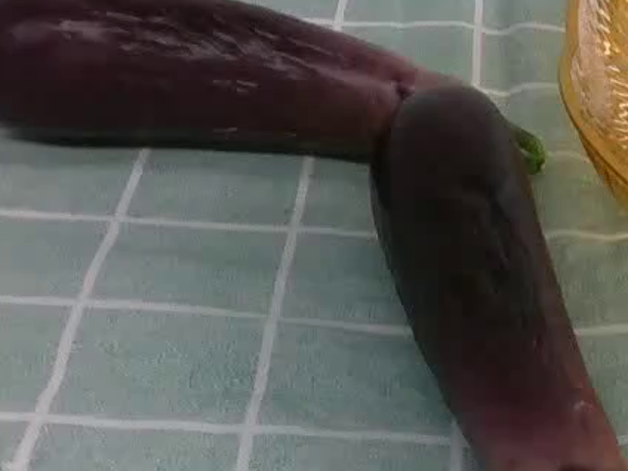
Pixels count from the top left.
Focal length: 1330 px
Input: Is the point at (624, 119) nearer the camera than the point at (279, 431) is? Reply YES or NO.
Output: NO
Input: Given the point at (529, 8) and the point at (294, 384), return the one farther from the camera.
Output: The point at (529, 8), it's more distant.
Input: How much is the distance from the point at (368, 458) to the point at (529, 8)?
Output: Straight line: 222 mm.
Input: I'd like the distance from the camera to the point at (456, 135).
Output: The camera is 320 mm from the point at (456, 135).
